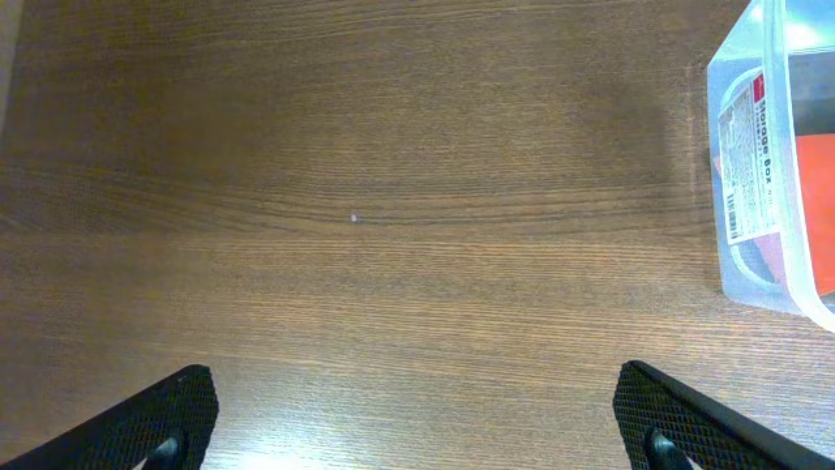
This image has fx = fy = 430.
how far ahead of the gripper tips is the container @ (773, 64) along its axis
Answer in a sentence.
That'd be 13.5 centimeters.
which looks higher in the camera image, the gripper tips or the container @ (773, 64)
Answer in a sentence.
In the camera image, the container @ (773, 64) appears higher than the gripper tips.
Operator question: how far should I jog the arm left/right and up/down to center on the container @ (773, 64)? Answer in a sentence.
Adjust 16.3 centimeters to the right and 5.8 centimeters up.
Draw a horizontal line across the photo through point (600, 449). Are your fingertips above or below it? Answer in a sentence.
The fingertips appear above point (600, 449) in the photo.
